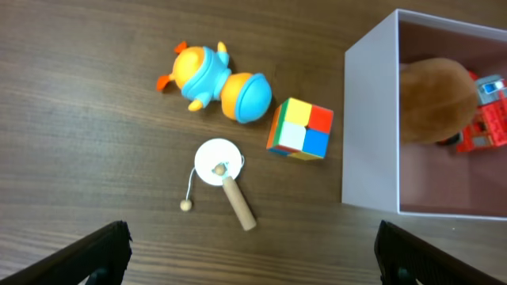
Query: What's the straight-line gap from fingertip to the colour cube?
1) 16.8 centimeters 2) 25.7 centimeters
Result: 1)
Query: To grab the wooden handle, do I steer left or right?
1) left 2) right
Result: 1)
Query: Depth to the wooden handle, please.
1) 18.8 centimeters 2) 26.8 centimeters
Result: 2)
